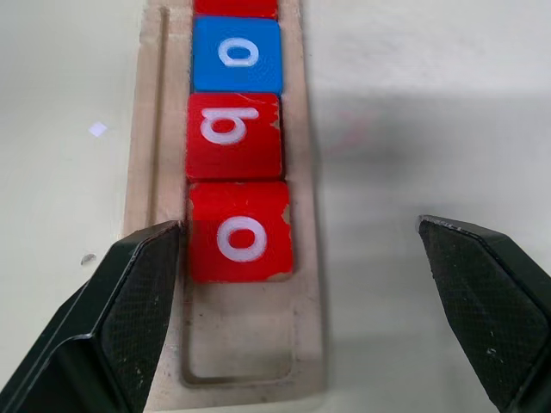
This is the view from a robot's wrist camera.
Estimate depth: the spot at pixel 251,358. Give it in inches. 4.0 inches.
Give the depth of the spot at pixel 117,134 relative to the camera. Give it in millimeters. 121 millimeters.
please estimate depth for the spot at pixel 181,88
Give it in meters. 0.122 meters.
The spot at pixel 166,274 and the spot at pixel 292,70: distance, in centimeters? 8.7 centimeters.
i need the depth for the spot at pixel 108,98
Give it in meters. 0.124 meters.
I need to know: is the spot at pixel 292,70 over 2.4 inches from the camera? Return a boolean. True
